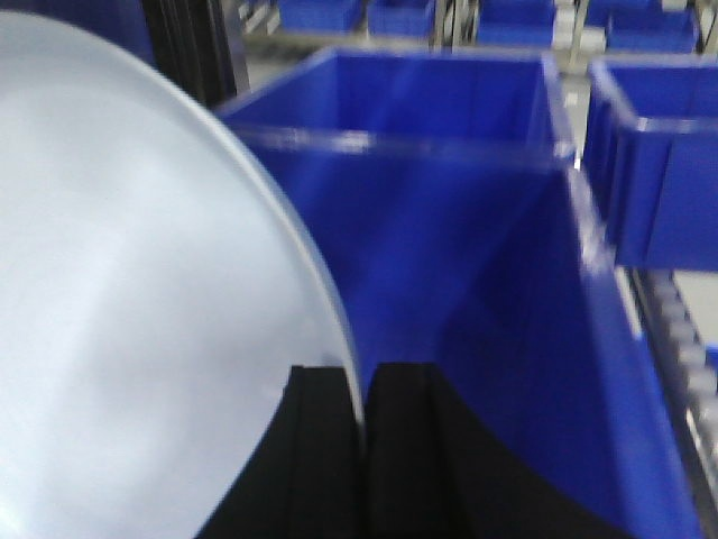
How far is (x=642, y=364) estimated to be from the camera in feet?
0.74

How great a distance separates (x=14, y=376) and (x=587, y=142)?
75.2 cm

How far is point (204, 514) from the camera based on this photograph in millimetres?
147

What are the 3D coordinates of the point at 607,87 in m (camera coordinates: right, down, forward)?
(0.315, -0.208, 0.704)

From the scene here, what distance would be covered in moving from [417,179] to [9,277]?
13.13 inches

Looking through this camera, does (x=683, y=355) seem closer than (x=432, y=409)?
No

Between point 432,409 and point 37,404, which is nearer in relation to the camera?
point 432,409

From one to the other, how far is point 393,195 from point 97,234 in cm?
33.6

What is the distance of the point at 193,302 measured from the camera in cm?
13.9

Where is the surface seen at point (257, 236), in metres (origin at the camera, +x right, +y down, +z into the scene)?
(-0.023, -0.003, 0.127)

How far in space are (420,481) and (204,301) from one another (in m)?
0.08

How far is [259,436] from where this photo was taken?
13.9cm

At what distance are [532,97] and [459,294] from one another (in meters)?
0.42

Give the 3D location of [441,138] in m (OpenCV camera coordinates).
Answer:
(0.130, -0.176, 0.867)

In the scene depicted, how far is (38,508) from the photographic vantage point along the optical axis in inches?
6.30

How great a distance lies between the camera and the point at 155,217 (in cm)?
13.3

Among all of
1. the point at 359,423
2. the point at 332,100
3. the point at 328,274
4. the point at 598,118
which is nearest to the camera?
the point at 359,423

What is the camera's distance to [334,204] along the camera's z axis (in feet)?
1.57

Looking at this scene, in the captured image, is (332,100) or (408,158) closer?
(408,158)

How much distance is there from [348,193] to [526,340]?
19.5 cm

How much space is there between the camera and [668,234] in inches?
22.43

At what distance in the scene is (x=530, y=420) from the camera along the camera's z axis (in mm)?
402

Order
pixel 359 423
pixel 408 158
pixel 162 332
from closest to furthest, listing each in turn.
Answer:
pixel 359 423
pixel 162 332
pixel 408 158
